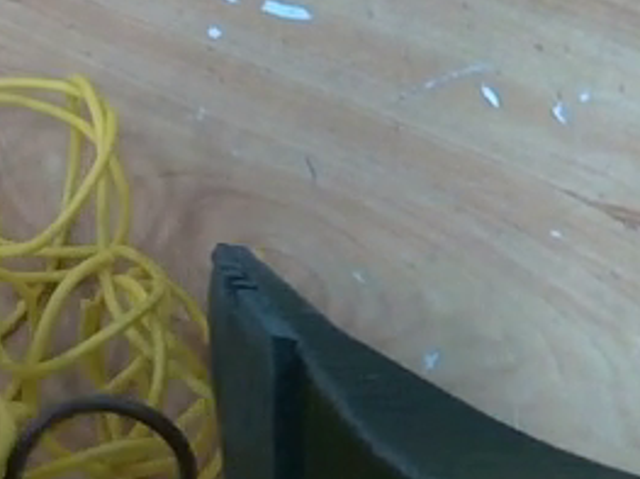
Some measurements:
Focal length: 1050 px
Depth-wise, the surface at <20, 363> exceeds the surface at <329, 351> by 6cm.
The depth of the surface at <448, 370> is 17cm.
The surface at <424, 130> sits 18cm from the camera.
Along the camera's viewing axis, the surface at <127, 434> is 17cm out.
